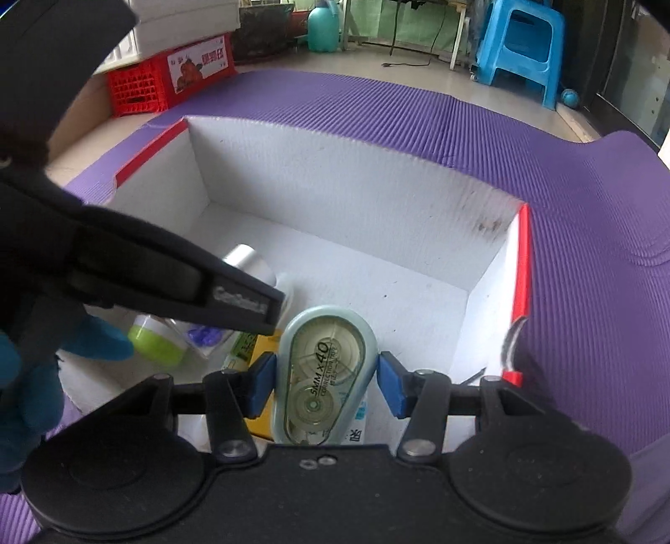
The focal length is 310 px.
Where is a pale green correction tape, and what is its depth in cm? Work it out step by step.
Location: (323, 368)
Endpoints: (277, 366), (366, 390)
Apparent size = √((366 − 277)² + (390 − 366)²) = 92 px
Physical size ≈ 3.9 cm
Distance = focal length × physical size / apparent size = 310 × 3.9 / 92 = 13.1 cm
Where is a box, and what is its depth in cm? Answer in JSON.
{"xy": [335, 176], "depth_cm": 21.6}
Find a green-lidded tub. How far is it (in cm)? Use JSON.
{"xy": [157, 339], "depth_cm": 18.4}
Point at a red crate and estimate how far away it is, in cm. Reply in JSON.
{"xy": [138, 90], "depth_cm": 56.3}
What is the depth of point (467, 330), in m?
0.208
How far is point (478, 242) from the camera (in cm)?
20.3
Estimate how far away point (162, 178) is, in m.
0.226
